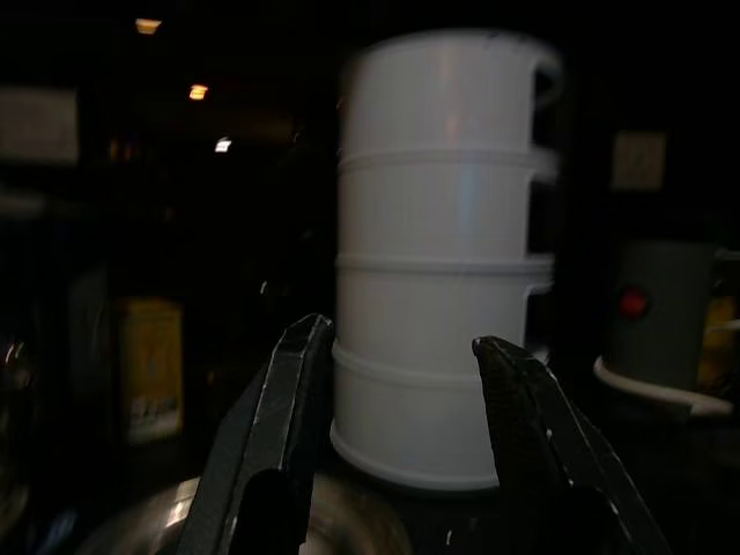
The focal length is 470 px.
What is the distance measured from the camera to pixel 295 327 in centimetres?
9.9

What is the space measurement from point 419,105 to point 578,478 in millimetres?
382

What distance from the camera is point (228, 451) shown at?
69 millimetres

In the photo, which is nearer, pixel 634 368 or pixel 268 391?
pixel 268 391

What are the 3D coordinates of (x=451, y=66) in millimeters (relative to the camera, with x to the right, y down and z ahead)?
(65, -172, 395)

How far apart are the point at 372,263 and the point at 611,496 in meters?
0.39

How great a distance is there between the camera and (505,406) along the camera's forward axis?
0.09m

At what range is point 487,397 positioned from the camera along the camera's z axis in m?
0.10

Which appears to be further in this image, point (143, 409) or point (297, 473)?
point (143, 409)

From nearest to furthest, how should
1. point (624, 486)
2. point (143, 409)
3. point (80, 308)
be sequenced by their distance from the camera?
1. point (624, 486)
2. point (80, 308)
3. point (143, 409)

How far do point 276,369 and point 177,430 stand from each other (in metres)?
0.52

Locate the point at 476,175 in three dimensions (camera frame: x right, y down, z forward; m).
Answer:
(0.088, -0.083, 0.404)

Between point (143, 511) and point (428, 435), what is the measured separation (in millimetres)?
242

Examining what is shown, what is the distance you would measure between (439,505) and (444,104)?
0.35 meters

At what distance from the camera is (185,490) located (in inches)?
11.59

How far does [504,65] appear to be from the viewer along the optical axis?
396 millimetres

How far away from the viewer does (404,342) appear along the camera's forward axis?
1.425 feet

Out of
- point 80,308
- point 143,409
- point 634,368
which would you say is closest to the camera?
point 80,308

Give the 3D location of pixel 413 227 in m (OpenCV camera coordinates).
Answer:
(0.035, -0.040, 0.422)

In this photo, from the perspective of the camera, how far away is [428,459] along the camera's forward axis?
1.409 ft

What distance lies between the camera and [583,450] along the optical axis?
2.76 inches

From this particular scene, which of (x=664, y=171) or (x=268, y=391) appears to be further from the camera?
(x=664, y=171)

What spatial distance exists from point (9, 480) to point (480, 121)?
46.7 centimetres
